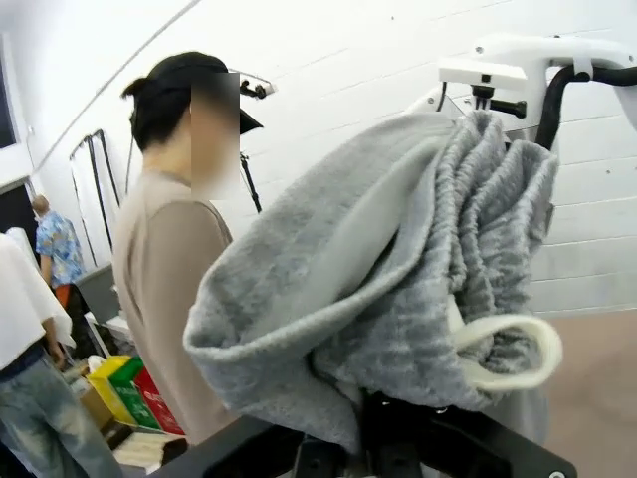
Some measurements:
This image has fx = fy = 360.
Relative to the camera, the surface at 135,436 sits at a depth of 6.5 feet.
How much farther the surface at 117,354 is than the surface at 92,372 from the camera: 2.1 feet.
In this image, the depth of the surface at 118,148 is roughly 9.5 feet.
Along the camera's viewing axis, the surface at 510,101 is 0.9 feet out.
The photo places the surface at 250,208 at a depth of 7.9 feet.
Straight-line distance, the surface at 250,208 to the surface at 589,177: 6.7 feet.
